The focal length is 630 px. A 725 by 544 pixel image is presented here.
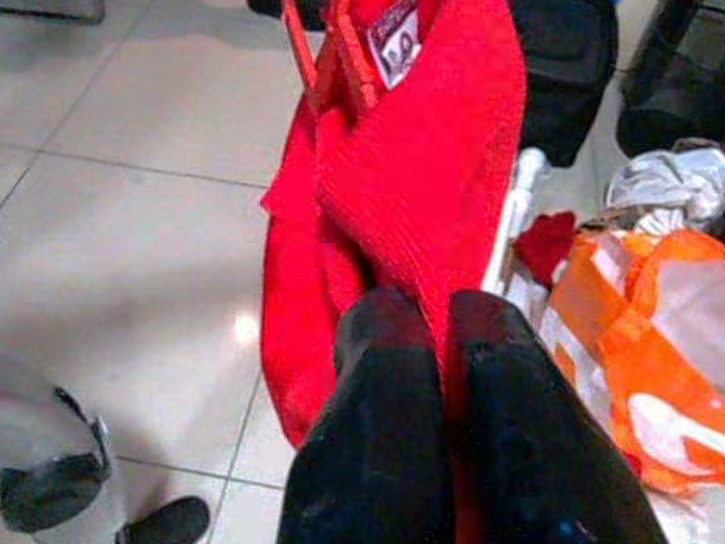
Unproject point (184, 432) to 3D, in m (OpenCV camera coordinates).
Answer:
(-0.267, 0.241, 0.953)

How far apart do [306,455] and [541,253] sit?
40.84 inches

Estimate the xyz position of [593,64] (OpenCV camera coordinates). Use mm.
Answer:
(434, -390, 1153)

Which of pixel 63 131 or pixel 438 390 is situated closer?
pixel 438 390

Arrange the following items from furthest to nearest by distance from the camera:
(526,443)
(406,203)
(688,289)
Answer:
(688,289) → (406,203) → (526,443)

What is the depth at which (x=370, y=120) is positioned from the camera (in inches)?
4.44

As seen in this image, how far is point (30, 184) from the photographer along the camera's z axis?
1.268 m

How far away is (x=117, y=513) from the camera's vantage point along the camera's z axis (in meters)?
0.666

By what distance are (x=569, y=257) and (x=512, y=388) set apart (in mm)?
803

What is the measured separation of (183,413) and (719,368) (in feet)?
2.548

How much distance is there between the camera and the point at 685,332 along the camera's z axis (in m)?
0.840

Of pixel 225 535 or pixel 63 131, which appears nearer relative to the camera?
pixel 225 535

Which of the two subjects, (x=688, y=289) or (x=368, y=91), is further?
(x=688, y=289)

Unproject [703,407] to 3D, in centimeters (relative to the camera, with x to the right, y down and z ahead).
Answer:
(38.6, 15.3, 69.4)

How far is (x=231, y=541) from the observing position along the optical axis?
2.813ft

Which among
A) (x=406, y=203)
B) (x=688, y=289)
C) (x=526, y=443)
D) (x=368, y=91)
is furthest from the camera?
(x=688, y=289)

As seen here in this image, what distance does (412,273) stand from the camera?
9.3 centimetres

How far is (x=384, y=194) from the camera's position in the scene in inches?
4.12

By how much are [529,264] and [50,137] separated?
1031mm

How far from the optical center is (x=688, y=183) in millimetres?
1027

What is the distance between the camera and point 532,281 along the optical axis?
1067mm

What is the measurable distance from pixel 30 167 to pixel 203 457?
756 millimetres

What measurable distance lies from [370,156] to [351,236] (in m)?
0.014
